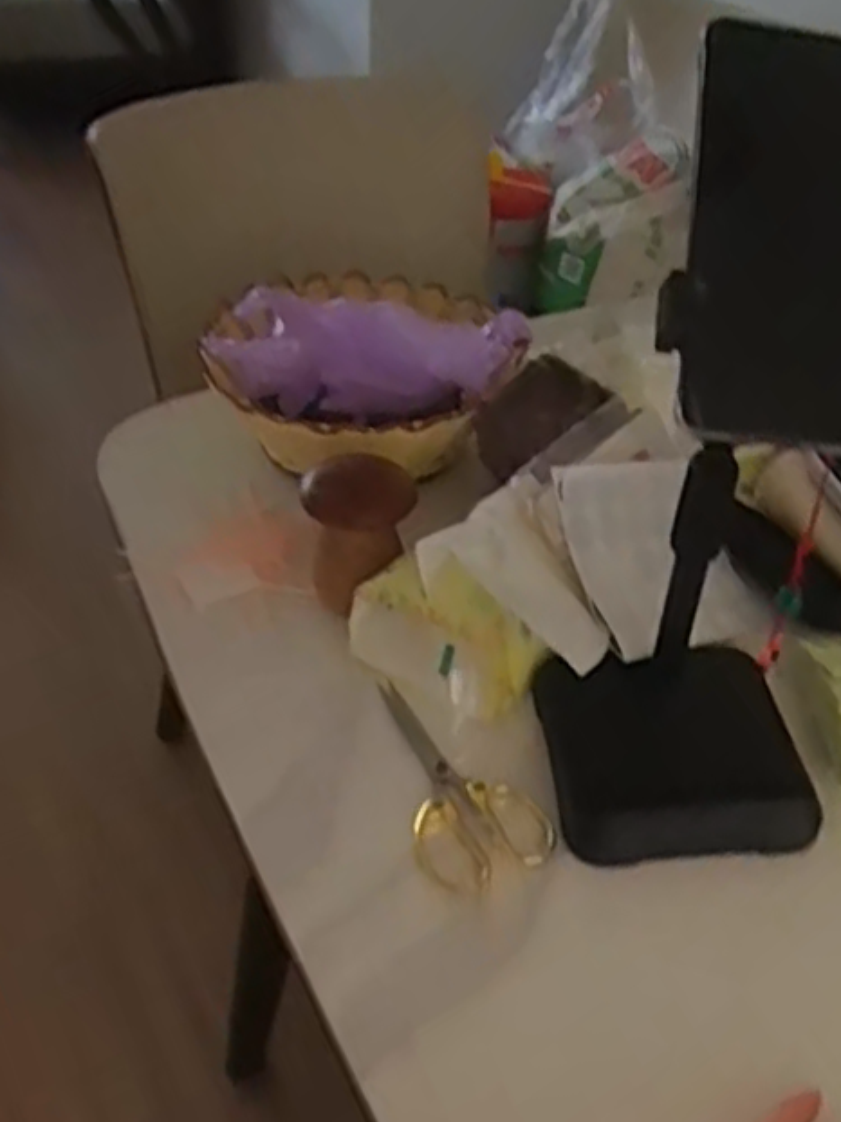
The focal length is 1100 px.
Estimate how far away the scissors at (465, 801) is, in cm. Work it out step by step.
Edges: (380, 694), (557, 840)
True size across the line of sight ≈ 11.0 cm
Size in pixels = √((557 - 380)² + (840 - 694)²) = 229 px
Distance = focal length × true size / size in pixels = 1100 × 11.0 / 229 = 52.8 cm
